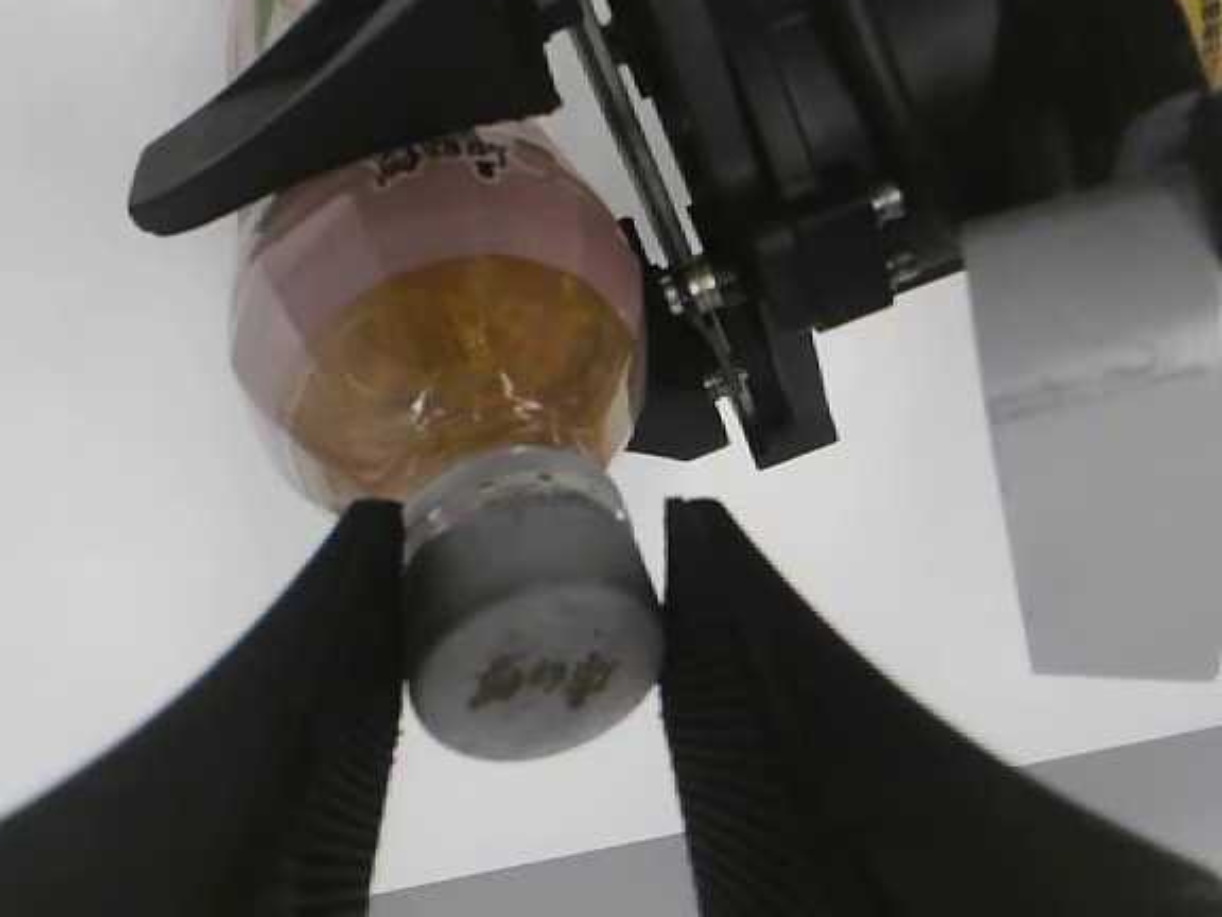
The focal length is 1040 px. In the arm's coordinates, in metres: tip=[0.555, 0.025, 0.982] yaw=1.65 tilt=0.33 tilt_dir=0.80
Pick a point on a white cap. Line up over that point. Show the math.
White cap: pixel (527, 637)
Going straight down, the gripper lands at: (538, 587)
Gap right in the picture ≈ -0.004 m
Gap up in the picture ≈ 0.005 m (as if seen from straight overhead; perspective puts the point's pixel below the landing spot)
Picture right, in the arm's axes = (cos(yaw), sin(yaw)) = (cos(1.65), sin(1.65)) = (-0.079, 0.997)
Picture up, in the arm's axes = (-sin(yaw), cos(yaw)) = (-0.997, -0.079)
Move = gap right × picture right + gap up × picture up = -0.004 × (-0.079, 0.997) + 0.005 × (-0.997, -0.079) = (-0.005, -0.004) m
New position = tip + move = (0.555, 0.025) + (-0.005, -0.004) = (0.550, 0.021) m
Distance to move = √((-0.005)² + (-0.004)²) = 0.006 m
Lined up before moving (within 0.02 m)? 0.006 < 0.02, so yes
